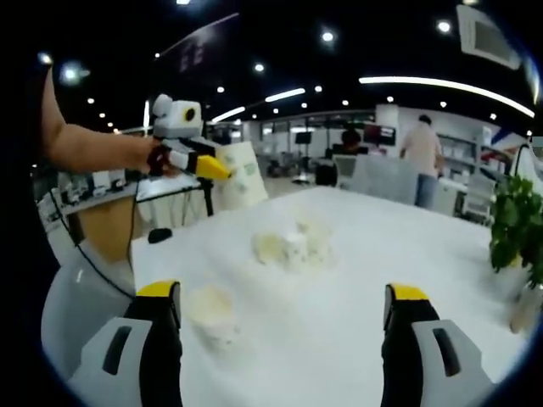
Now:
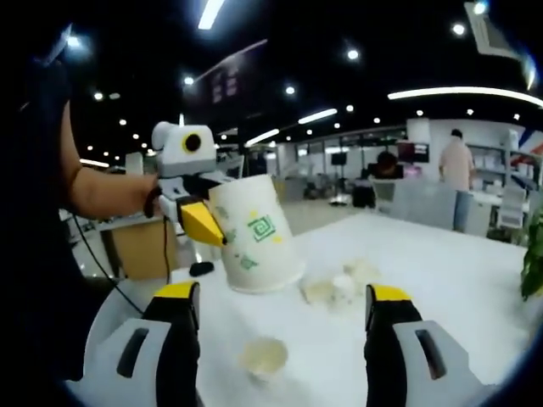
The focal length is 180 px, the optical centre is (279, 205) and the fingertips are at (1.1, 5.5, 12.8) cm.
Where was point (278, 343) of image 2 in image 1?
[225, 294]
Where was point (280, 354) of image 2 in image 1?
[226, 305]
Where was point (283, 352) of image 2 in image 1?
[230, 303]
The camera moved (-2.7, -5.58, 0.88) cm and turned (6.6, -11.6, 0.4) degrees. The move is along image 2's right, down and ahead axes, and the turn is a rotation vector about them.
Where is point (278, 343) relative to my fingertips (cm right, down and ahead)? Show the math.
Same point in image 1: (225, 294)
Lens distortion: too large to triangulate
Depth ≈ 20.4 cm
Right of the camera ≈ -0.2 cm
Down from the camera ≈ 19.9 cm
From the fingertips = (right, down, depth) − fingertips = (-0.2, 19.9, 20.4) − (1.1, 5.5, 12.8) = (-1.3, 14.4, 7.6) cm
Between the fingers? no
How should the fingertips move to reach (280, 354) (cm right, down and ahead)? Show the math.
Same point in image 1: (226, 305)
Lens distortion: too large to triangulate
Depth ≈ 18.5 cm
Right of the camera ≈ 0.1 cm
Down from the camera ≈ 20.5 cm
From the fingertips = (right, down, depth) − fingertips = (0.1, 20.5, 18.5) − (1.1, 5.5, 12.8) = (-1.0, 15.0, 5.7) cm
Between the fingers? no
